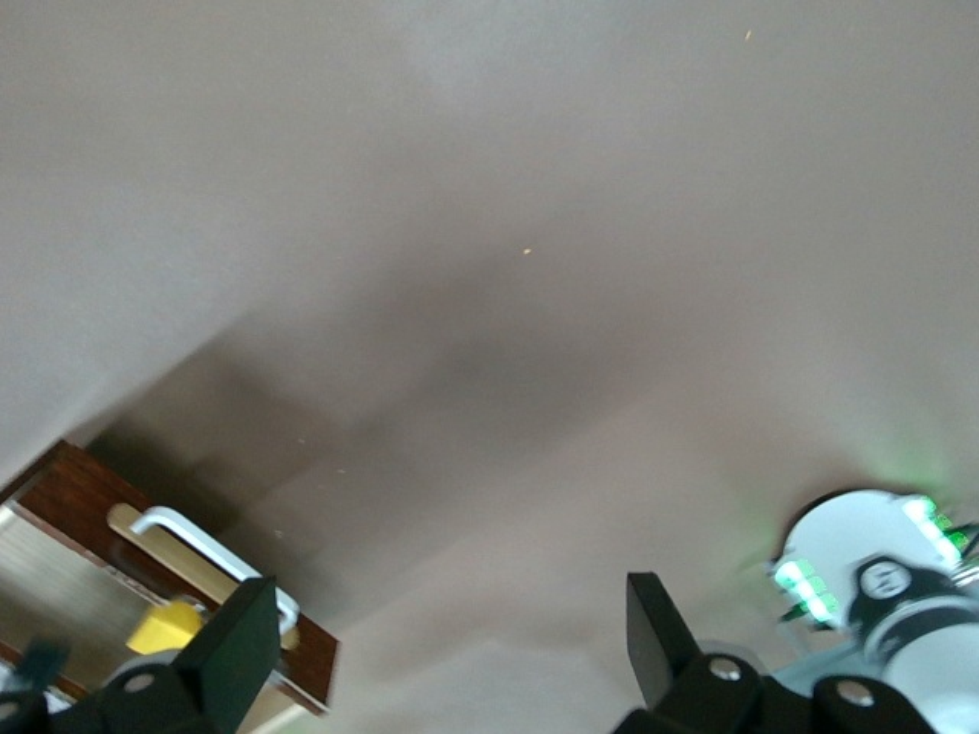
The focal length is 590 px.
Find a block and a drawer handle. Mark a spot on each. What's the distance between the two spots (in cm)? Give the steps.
Block: at (165, 627), depth ≈ 49.8 cm
Drawer handle: at (184, 543), depth ≈ 52.7 cm
Offset in the image plane ≈ 6.3 cm
Depth offset = 52.7 - 49.8 = 2.9 cm
Total distance = sqrt(offset in the image plane^2 + depth offset^2) = sqrt(6.3^2 + 2.9^2) = 6.9 cm
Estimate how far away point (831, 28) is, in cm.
46.6
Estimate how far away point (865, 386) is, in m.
0.617
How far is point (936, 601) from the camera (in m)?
0.560
